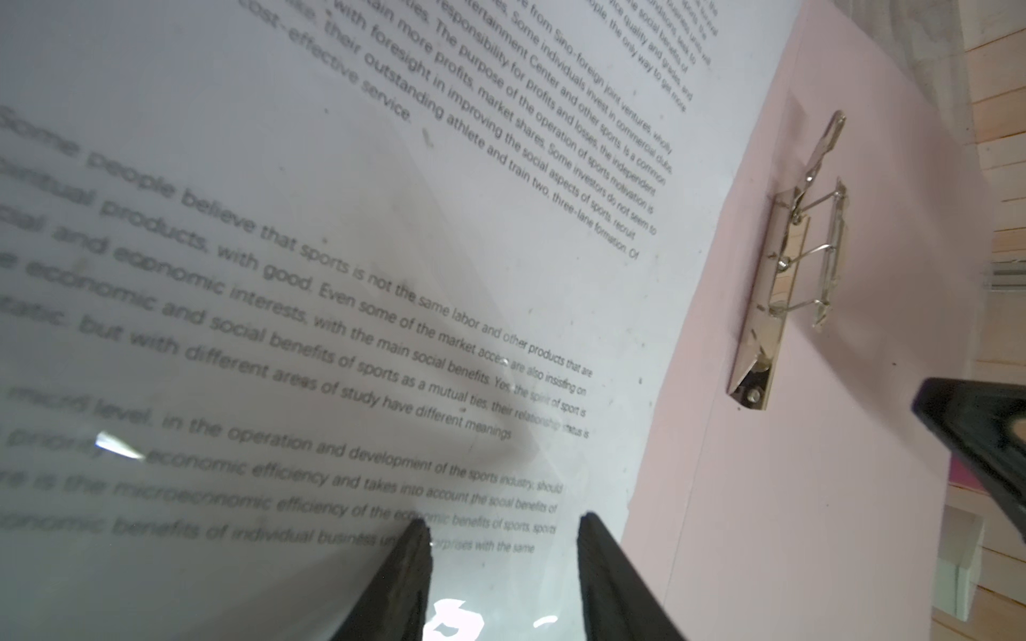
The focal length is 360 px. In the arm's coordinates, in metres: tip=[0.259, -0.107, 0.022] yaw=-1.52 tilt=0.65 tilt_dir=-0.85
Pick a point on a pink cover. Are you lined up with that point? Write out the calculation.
Pink cover: pixel (782, 535)
Going straight down, the gripper lands at: (477, 514)
Gap right in the image ≈ 0.178 m
Gap up in the image ≈ -0.060 m
Image right, in the arm's axes = (cos(yaw), sin(yaw)) = (cos(-1.52), sin(-1.52)) = (0.051, -0.999)
Image up, in the arm's axes = (-sin(yaw), cos(yaw)) = (0.999, 0.051)
Move = gap right * image right + gap up * image up = 0.178 * (0.051, -0.999) + (-0.060) * (0.999, 0.051) = (-0.051, -0.181) m
New position = tip + move = (0.259, -0.107) + (-0.051, -0.181) = (0.208, -0.288) m
Length of the move = sqrt((-0.051)^2 + (-0.181)^2) = 0.188 m
Lined up (within 0.02 m)? 0.188 >= 0.02, so no
